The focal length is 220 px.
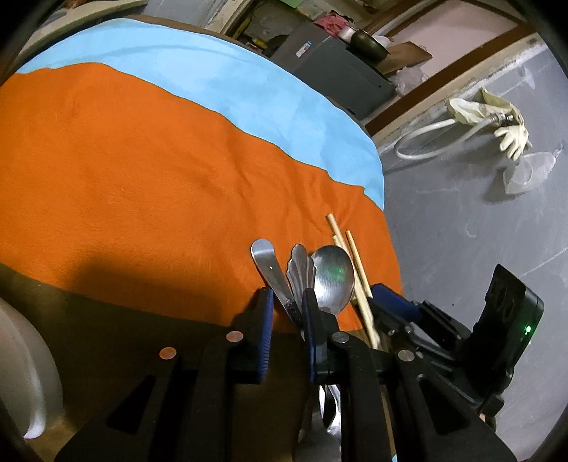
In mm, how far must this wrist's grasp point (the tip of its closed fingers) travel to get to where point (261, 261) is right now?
27

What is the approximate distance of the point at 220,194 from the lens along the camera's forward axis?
0.140 m

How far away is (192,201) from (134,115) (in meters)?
0.084

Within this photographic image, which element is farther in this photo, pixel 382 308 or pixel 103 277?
pixel 382 308

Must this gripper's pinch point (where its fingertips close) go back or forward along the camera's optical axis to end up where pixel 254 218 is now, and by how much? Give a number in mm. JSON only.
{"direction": "forward", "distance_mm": 21}

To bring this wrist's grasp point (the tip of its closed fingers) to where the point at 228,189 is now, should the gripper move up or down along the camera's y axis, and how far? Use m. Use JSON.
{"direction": "up", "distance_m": 0.070}

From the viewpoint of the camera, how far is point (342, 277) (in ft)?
0.523

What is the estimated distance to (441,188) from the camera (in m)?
0.634

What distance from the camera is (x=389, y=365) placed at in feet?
0.231

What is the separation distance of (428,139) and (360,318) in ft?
2.805

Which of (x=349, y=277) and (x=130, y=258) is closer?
(x=130, y=258)

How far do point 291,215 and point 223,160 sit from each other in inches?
2.79

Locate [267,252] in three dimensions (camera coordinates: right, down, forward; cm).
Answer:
(-1.2, 0.8, 14.3)

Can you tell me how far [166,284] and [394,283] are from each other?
9.89 inches

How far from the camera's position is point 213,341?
7.8cm

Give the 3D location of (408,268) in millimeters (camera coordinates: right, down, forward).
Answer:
(450, 105, 700)

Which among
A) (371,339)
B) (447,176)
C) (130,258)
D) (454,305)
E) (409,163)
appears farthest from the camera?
(409,163)

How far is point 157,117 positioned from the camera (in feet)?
0.401

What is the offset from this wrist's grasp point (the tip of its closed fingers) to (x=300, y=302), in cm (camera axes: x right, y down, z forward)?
(1.0, 0.6, 0.8)

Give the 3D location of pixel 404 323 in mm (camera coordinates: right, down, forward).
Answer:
(102, 72, 157)

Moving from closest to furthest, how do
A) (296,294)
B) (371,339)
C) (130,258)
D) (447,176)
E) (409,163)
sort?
(130,258)
(296,294)
(371,339)
(447,176)
(409,163)

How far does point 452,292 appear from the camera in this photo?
1.770ft

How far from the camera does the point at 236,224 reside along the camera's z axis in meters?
0.140

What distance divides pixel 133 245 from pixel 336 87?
43.56 inches

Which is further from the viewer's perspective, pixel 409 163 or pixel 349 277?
pixel 409 163

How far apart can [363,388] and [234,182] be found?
0.478ft

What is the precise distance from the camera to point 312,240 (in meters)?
0.180
